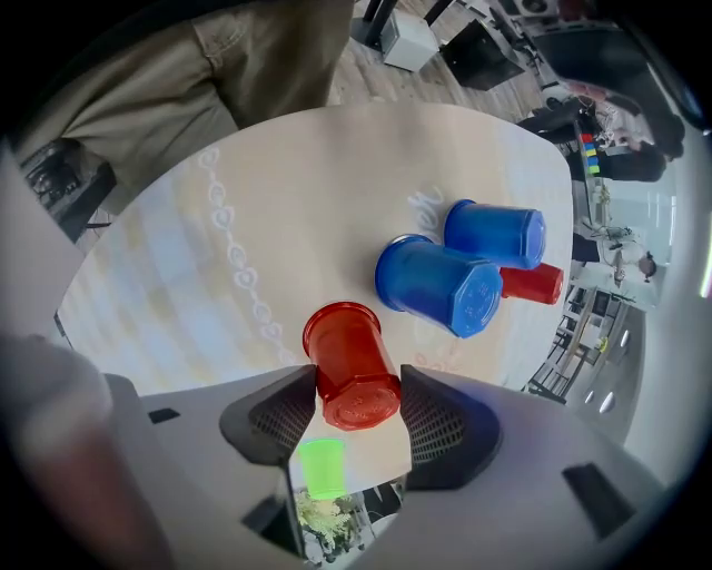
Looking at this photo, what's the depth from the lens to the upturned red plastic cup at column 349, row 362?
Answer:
About 9.4 cm.
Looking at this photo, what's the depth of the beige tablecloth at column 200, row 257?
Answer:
About 10.6 cm.
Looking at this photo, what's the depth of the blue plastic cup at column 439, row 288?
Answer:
About 8.8 cm.
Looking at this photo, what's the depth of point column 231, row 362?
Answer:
About 13.4 cm.
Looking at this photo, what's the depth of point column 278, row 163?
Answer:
About 10.5 cm.
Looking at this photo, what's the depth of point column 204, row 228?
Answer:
About 10.2 cm.
